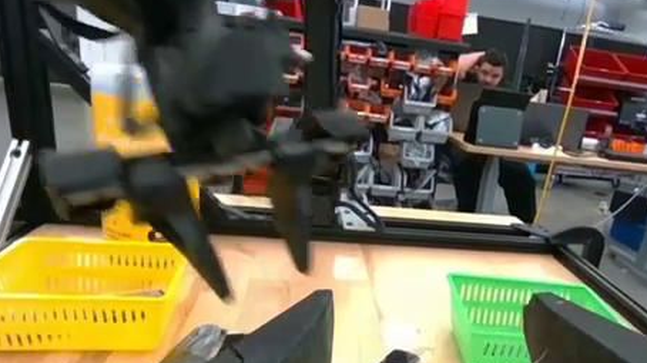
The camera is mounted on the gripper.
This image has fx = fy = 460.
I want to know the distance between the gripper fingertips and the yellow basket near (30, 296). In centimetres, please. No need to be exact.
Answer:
35 centimetres
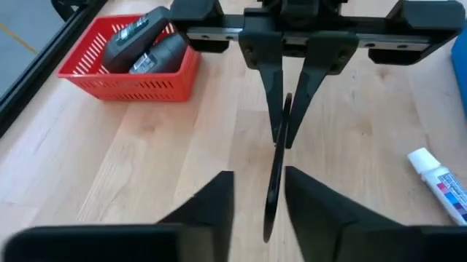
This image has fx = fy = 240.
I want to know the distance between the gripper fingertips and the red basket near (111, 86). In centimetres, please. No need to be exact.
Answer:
24 centimetres
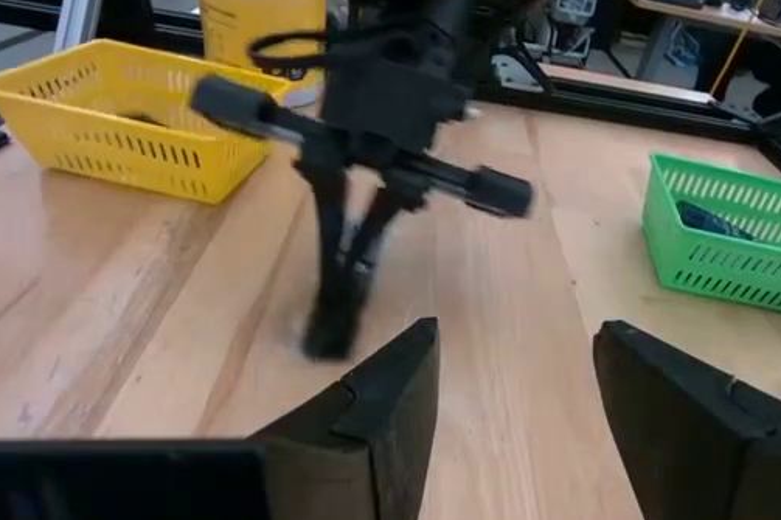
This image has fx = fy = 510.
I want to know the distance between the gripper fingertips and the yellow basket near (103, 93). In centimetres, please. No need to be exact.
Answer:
43 centimetres
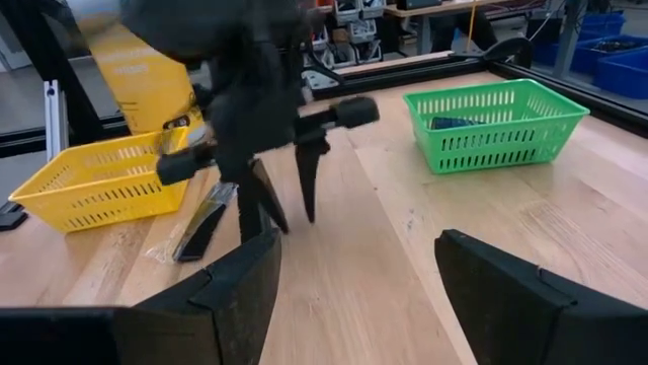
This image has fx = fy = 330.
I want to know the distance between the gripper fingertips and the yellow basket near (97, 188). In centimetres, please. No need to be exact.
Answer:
30 centimetres
